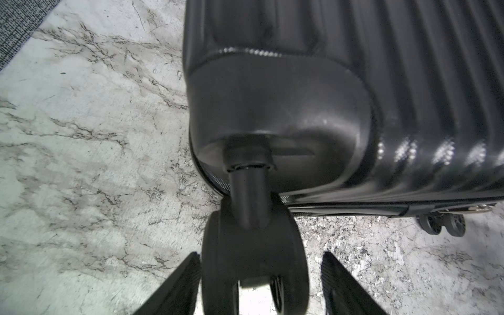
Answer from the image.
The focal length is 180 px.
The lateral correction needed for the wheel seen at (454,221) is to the right.
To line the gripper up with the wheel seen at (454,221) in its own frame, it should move 30 cm to the right and 11 cm down.
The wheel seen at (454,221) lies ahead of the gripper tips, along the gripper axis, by 14 cm.
